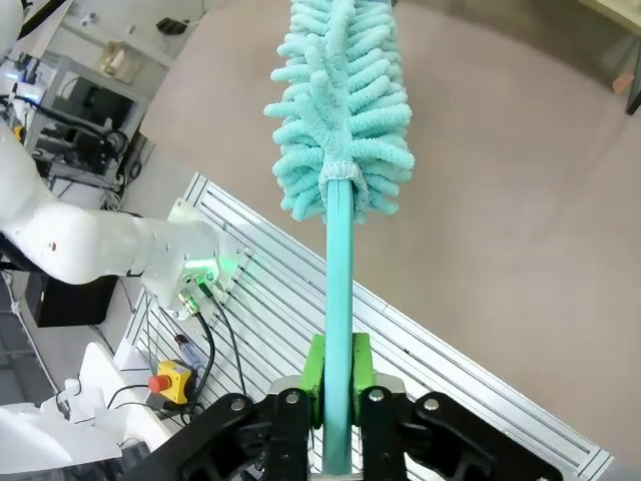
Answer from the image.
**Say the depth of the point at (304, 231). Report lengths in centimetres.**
50.5 centimetres.

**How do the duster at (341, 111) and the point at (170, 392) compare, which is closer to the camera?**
The nearer one is the duster at (341, 111).

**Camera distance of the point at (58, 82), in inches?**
It's 51.5 inches away.

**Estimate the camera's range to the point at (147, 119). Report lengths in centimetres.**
The depth is 67.6 centimetres.

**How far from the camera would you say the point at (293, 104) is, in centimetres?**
The point at (293, 104) sits about 13.5 centimetres away.

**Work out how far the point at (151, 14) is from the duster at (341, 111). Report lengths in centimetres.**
The distance is about 283.0 centimetres.

